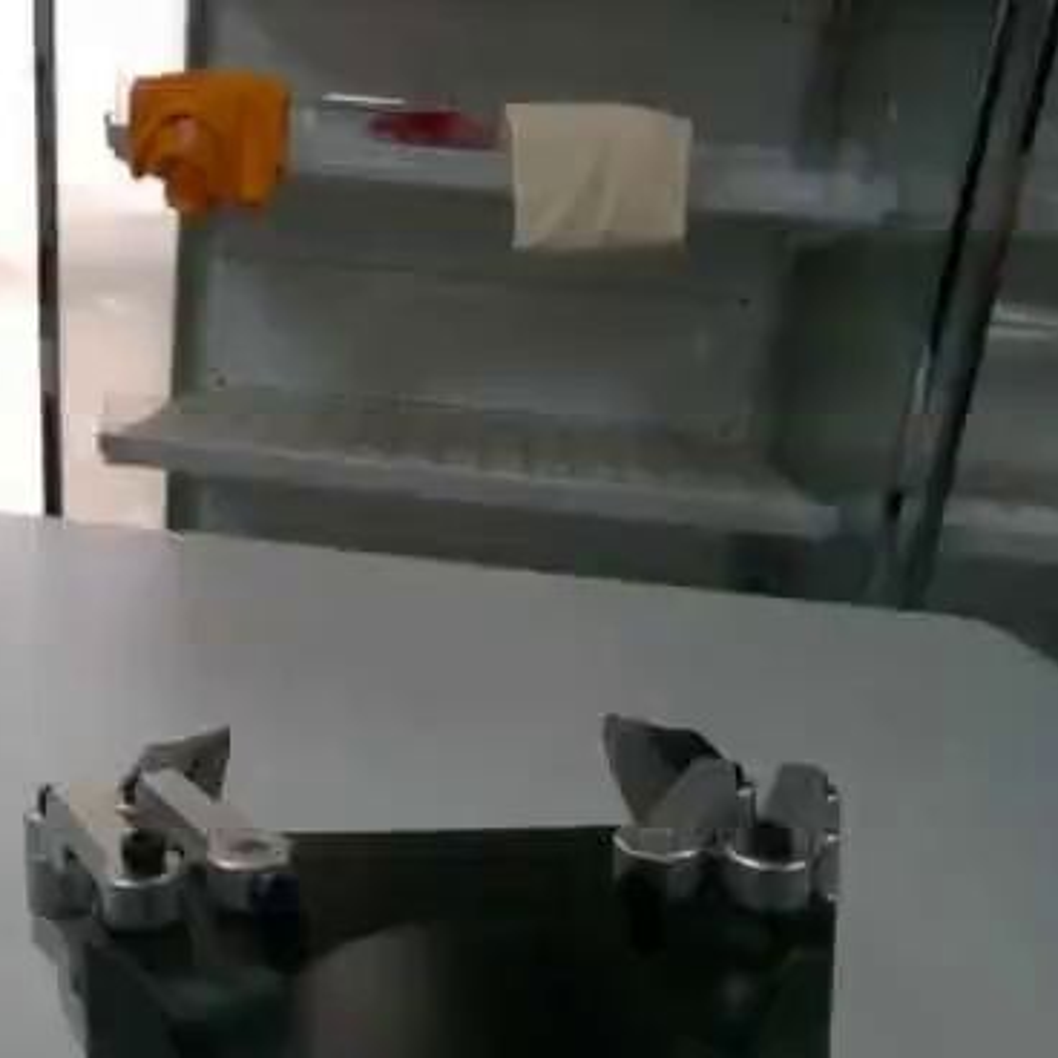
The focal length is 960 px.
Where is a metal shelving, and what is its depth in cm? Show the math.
Position in the image: (521, 461)
Opposite edges: (132, 419), (798, 490)
Apparent size = sqrt((798 - 132)^2 + (490 - 419)^2) = 670 px
Real size: about 87.2 cm
Depth = focal length * real size / apparent size = 960 * 87.2 / 670 = 124.9 cm
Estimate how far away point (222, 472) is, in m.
1.180
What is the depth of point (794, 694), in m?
0.478
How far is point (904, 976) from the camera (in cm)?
28.7
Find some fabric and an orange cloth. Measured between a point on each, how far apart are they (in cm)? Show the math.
Fabric: at (599, 153), depth: about 104.0 cm
Orange cloth: at (208, 116), depth: about 106.0 cm
Gap in the image plane: about 43.6 cm
Depth gap = 106.0 - 104.0 = 2.0 cm
Straight-line distance = sqrt(gap in the image plane^2 + depth gap^2) = sqrt(43.6^2 + 2.0^2) = 43.6 cm
